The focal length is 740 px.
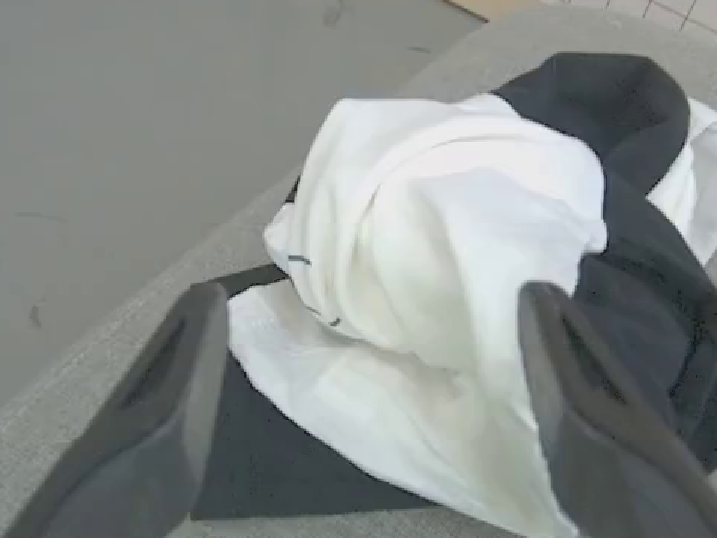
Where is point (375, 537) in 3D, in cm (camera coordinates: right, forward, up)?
(0.5, 22.8, -8.1)

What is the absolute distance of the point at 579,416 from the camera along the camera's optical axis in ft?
0.299

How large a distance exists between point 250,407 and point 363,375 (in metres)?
0.048

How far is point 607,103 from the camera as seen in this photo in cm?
26.1

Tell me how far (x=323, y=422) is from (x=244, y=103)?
0.795m

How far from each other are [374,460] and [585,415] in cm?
13.5

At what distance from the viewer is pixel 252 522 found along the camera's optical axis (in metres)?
0.228

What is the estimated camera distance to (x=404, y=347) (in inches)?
8.05

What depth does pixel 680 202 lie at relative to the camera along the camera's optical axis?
25.9 cm

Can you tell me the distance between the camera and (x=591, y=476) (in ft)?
0.288

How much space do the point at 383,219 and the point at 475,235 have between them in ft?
0.087

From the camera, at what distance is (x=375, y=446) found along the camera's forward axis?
21.7 cm

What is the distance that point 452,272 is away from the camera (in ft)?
0.627

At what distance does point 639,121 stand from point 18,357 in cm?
62.0

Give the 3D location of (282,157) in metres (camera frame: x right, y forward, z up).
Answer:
(-0.095, 0.895, 0.137)

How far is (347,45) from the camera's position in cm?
106.3

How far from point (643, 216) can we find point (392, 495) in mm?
117

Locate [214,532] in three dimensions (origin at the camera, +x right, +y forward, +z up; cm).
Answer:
(-4.4, 22.5, -8.0)
